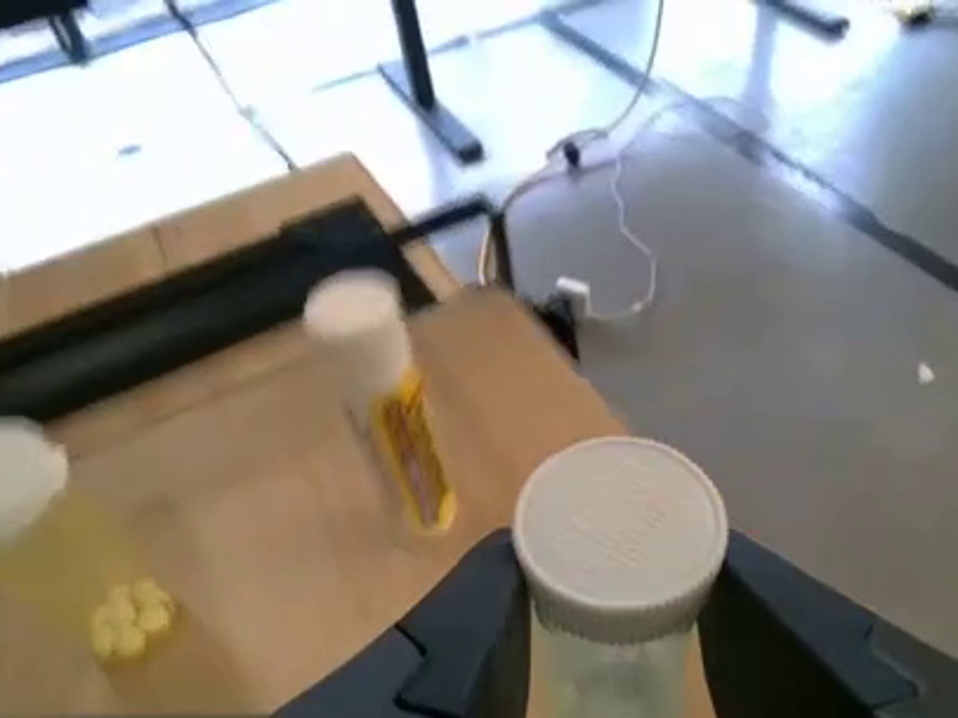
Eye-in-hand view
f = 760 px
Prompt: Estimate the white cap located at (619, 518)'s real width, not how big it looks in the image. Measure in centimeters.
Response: Around 2.5cm, I'd say.

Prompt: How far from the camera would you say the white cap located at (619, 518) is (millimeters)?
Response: Roughly 91mm.

